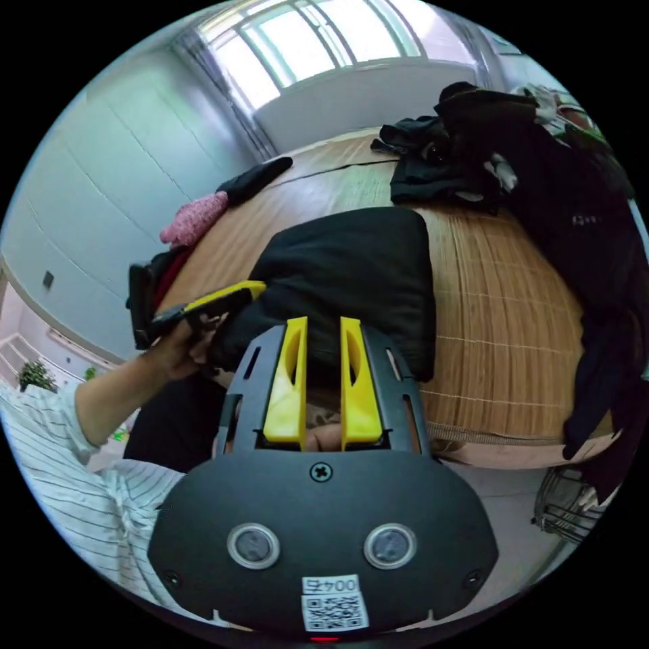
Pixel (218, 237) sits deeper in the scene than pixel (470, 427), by 0.63 m.
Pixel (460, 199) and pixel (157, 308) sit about 1.35 m from each other.
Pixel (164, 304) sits 0.77 m from the camera.
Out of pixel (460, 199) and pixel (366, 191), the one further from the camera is pixel (366, 191).
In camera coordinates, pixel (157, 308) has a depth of 0.79 m.
